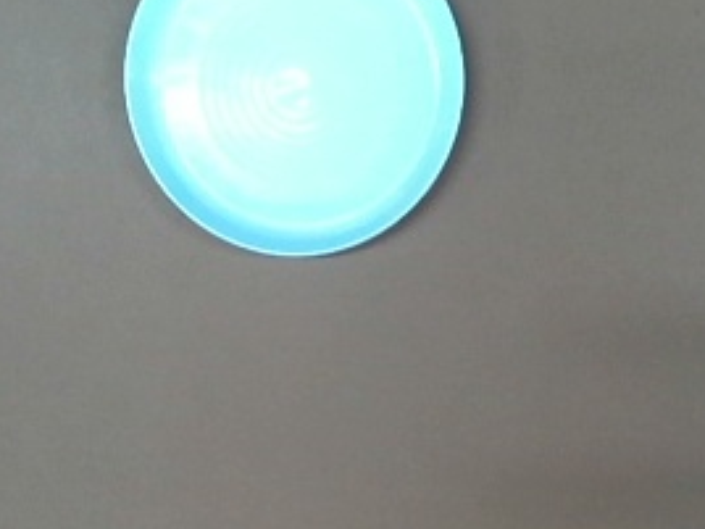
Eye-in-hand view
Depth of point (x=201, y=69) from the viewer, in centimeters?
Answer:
59.0 centimeters
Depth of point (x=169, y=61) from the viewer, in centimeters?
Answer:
58.8 centimeters
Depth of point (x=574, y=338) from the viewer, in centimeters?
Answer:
58.9 centimeters
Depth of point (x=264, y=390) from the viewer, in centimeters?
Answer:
60.6 centimeters
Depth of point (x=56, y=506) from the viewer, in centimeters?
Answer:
62.2 centimeters
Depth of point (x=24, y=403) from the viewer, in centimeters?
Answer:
61.9 centimeters
